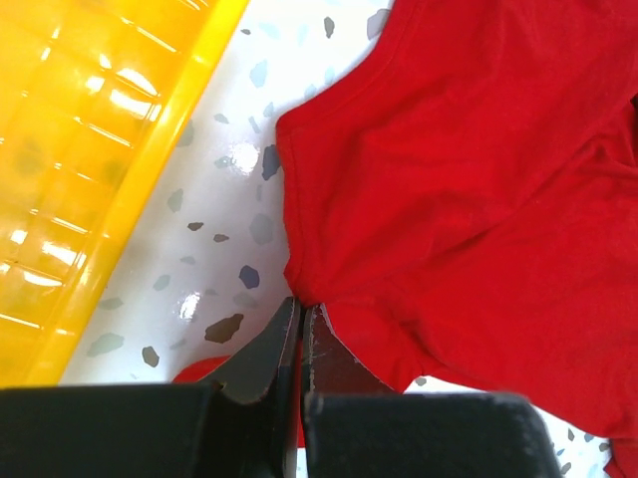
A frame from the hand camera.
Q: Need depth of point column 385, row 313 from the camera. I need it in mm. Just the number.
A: 285
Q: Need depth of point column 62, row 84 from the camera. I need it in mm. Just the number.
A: 196
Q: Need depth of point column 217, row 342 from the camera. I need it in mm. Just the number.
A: 245
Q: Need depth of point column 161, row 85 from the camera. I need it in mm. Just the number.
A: 210
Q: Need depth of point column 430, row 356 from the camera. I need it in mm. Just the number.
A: 303
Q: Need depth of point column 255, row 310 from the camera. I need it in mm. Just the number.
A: 251
